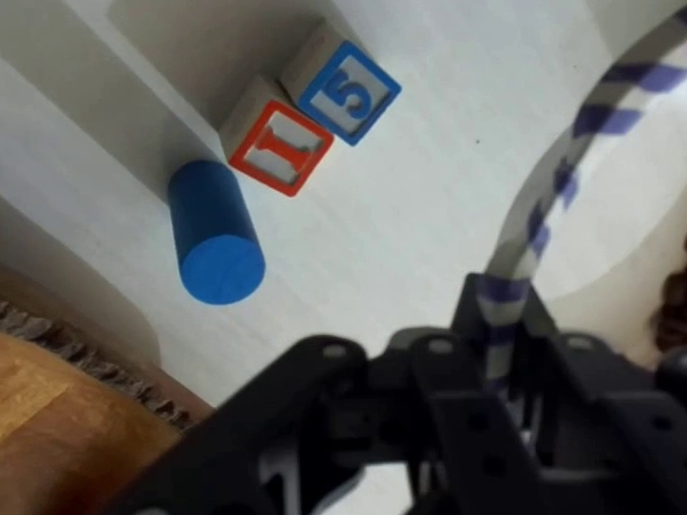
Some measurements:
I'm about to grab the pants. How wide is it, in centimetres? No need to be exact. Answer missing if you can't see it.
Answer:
missing
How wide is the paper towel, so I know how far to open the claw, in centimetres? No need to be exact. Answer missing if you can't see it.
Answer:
missing
